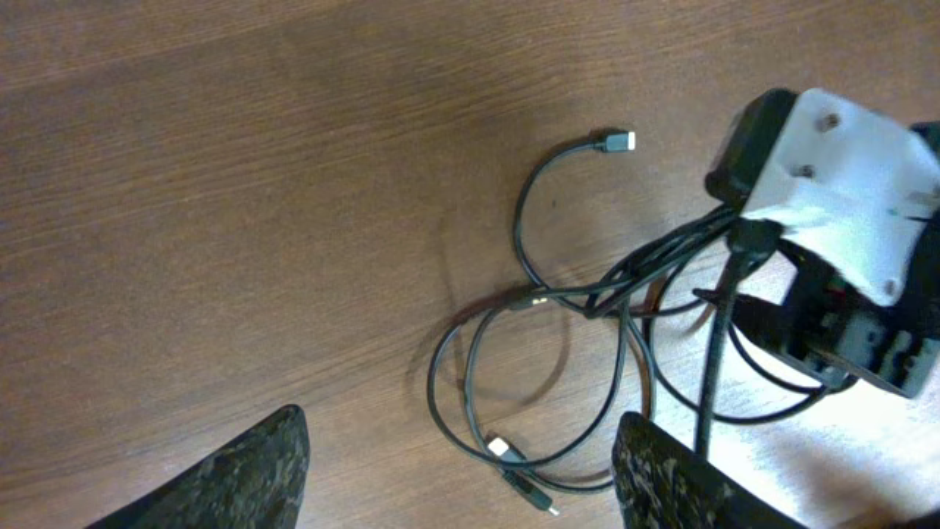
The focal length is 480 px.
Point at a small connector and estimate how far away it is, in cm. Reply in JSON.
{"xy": [619, 141], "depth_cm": 37.1}
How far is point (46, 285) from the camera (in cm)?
33.5
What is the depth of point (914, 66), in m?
0.406
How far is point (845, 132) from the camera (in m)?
0.169
